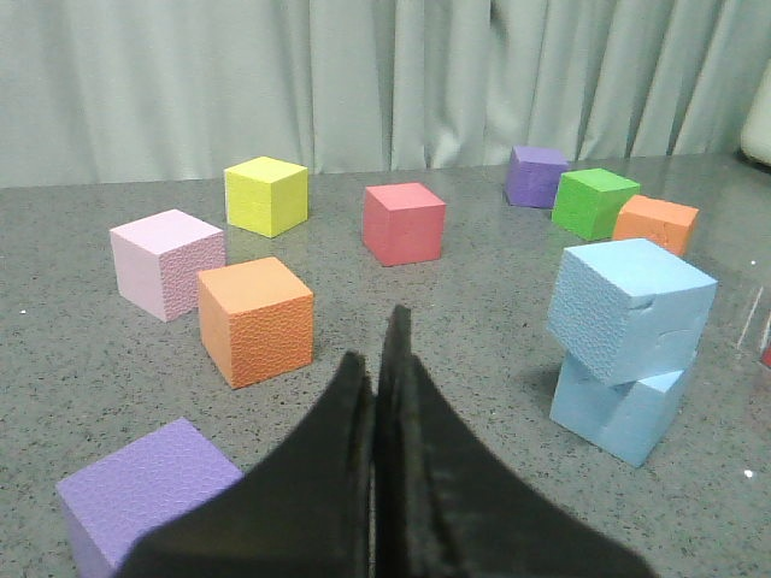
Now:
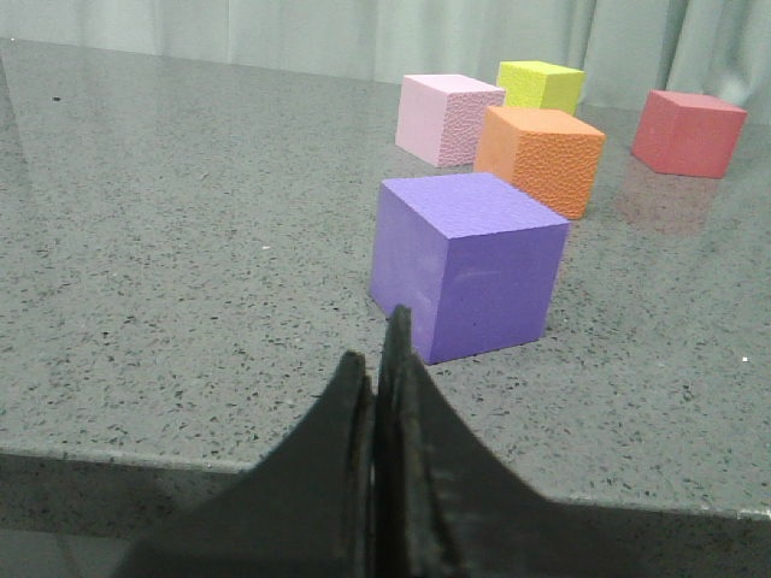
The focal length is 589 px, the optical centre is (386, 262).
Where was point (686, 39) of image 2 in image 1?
[398, 105]
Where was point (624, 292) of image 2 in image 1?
hidden
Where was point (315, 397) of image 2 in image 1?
out of view
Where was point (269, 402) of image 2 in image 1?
out of view
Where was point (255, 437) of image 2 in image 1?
out of view
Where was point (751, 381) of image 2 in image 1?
hidden
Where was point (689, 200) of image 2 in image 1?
[410, 301]
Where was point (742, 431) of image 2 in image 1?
out of view
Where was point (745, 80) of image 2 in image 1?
[455, 133]
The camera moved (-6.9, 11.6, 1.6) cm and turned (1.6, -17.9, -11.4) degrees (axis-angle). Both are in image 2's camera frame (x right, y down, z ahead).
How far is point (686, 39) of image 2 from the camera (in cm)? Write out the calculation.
Same point in image 1: (398, 105)
Lens distortion: small
Corrected for the turn = (398, 105) rotated by (-1.6, 17.9, 11.4) degrees = (620, 138)
Parallax in y = 138 − 39 = 99 px
Pixels from centre = 138 − 262 = -124 px
Depth = (focal length × move down − pixels from centre × move ahead) ÷ parallax = (589 × 11.6 − (-124) × 1.6) ÷ 99 = (6832.4 − (-198.4)) ÷ 99 = 7030.8 ÷ 99 = 71.0 cm
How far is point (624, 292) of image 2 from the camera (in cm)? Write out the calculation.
Same point in image 1: hidden, so can't triangulate
Estimated depth ≈ 31.8 cm
